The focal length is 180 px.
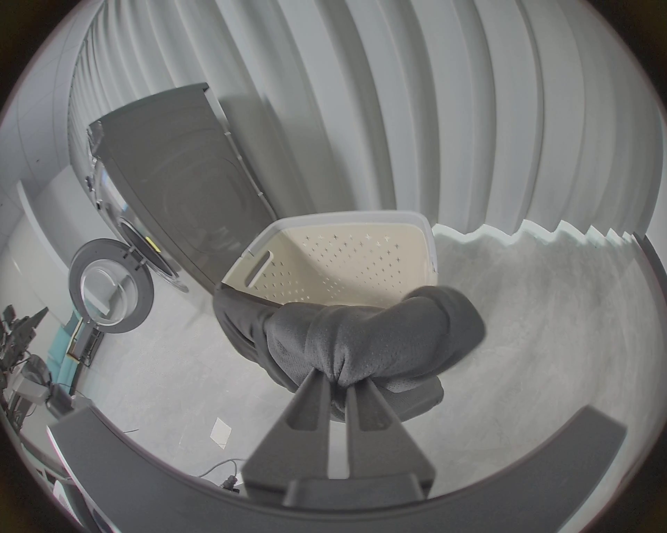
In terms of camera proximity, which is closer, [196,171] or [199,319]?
[196,171]

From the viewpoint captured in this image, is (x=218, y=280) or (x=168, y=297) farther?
(x=168, y=297)

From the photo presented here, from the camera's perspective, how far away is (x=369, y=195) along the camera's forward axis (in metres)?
0.680

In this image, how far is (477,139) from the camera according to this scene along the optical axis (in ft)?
1.305

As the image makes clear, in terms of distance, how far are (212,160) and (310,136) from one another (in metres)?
0.357

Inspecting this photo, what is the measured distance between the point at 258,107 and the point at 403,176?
2.077 feet

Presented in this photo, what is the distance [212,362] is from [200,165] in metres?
0.754

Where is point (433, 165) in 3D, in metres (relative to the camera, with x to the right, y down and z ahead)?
(0.351, -0.355, 0.540)

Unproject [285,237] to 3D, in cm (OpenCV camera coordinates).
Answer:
(-13.1, -7.6, 46.9)

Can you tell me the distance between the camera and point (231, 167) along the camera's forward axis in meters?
0.515

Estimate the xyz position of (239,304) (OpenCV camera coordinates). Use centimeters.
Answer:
(-16.5, 6.8, 28.9)

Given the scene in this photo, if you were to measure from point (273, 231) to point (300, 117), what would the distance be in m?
0.454

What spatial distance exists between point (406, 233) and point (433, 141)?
1.421 ft

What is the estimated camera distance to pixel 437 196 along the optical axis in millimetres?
632

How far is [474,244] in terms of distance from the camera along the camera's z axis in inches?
24.93

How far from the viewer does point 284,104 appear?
482 millimetres

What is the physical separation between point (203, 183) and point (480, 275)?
3.129 ft

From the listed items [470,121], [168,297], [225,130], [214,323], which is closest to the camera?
[470,121]

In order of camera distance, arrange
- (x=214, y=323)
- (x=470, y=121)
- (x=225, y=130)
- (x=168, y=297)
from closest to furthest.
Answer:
(x=470, y=121) → (x=225, y=130) → (x=214, y=323) → (x=168, y=297)

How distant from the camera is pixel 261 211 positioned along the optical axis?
25.82 inches

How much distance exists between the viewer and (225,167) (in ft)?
1.616

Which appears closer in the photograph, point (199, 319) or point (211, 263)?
point (211, 263)

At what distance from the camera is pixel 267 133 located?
0.613m
